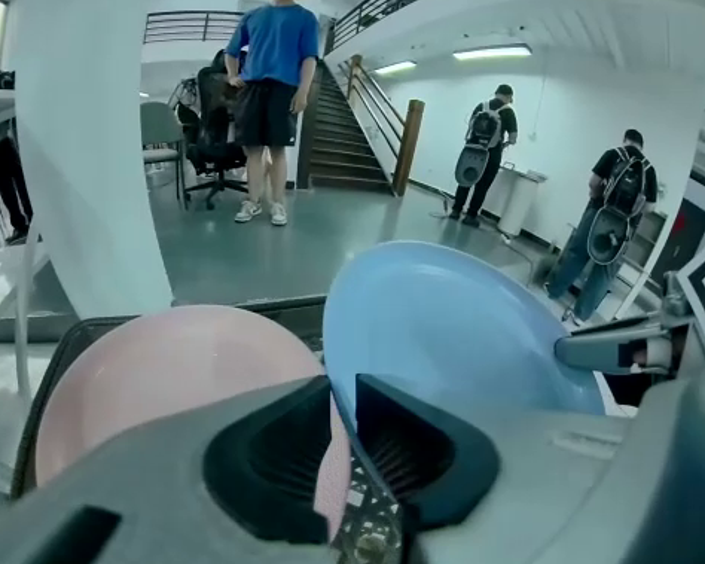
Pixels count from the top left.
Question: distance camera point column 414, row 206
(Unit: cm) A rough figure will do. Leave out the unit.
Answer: 254

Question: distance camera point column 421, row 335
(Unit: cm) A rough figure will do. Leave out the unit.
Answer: 17

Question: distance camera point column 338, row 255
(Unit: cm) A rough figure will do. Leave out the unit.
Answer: 127

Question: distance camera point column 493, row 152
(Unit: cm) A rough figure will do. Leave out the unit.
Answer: 200

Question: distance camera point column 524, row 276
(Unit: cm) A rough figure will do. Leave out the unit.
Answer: 168

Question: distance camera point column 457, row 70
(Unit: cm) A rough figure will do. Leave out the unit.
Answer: 255

